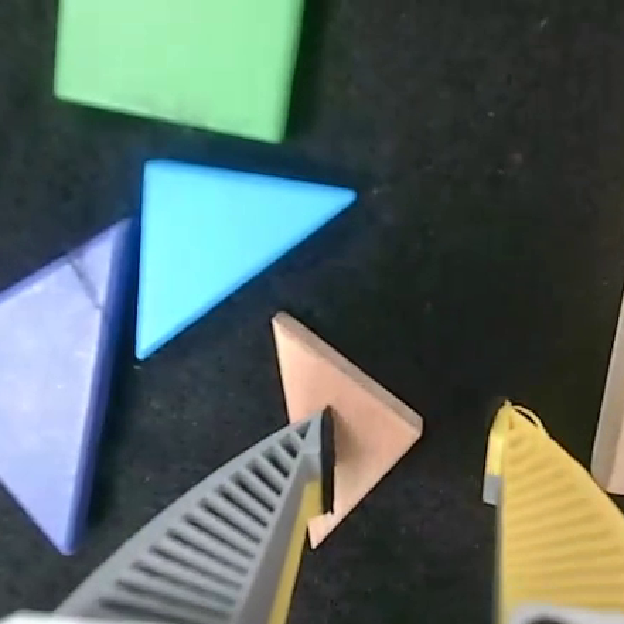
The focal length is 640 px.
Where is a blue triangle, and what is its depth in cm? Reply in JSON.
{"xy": [217, 241], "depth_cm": 10.4}
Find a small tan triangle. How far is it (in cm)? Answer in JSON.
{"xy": [343, 418], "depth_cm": 11.9}
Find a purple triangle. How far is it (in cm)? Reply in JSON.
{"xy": [26, 382], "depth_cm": 11.0}
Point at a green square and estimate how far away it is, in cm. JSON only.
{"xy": [178, 64], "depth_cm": 9.7}
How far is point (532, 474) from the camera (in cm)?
10.6
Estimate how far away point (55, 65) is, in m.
0.104
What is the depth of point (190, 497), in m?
0.098
